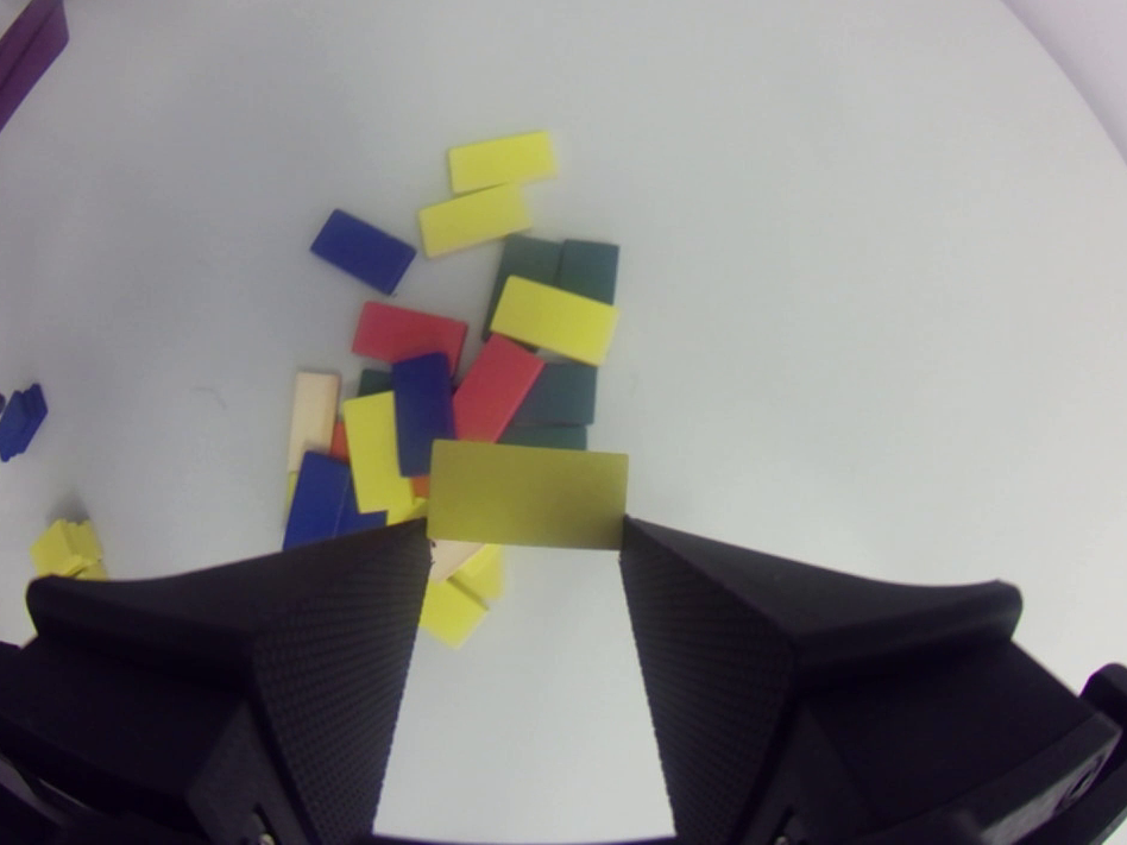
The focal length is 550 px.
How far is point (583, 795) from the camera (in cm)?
18.3
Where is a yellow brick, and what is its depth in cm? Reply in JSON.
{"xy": [549, 317], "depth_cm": 19.0}
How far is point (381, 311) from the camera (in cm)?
20.2
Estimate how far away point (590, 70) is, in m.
0.209
